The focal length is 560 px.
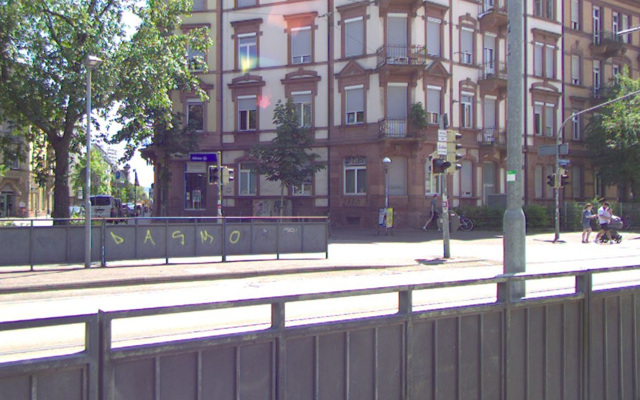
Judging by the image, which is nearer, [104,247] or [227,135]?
[104,247]

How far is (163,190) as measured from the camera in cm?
3007

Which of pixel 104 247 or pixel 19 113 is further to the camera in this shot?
pixel 19 113

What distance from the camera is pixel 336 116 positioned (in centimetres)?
3197

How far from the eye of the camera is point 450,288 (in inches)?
391

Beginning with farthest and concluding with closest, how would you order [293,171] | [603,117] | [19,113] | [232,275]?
[603,117] > [293,171] > [19,113] > [232,275]

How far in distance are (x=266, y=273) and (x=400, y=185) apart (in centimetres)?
2100

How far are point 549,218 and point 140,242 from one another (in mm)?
27233

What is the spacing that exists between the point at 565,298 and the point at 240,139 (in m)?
26.2

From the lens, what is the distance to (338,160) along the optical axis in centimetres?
3197

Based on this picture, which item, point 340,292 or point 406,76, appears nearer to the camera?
point 340,292

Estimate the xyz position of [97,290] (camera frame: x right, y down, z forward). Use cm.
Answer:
(-364, 142, 885)

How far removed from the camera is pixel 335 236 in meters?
23.7

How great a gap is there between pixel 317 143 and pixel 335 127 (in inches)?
54.4

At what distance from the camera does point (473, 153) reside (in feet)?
114

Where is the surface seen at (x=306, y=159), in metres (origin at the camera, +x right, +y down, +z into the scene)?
(-0.83, -2.23, 32.87)

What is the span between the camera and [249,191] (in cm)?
3325

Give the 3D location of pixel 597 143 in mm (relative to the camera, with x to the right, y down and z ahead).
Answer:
(16432, -3271, 36908)

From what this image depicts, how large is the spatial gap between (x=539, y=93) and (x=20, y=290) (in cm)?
3605

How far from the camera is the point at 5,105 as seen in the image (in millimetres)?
16776

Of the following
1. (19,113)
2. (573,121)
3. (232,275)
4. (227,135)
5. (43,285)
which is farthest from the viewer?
(573,121)

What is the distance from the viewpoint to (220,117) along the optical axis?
33782 mm

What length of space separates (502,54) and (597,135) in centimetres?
3736
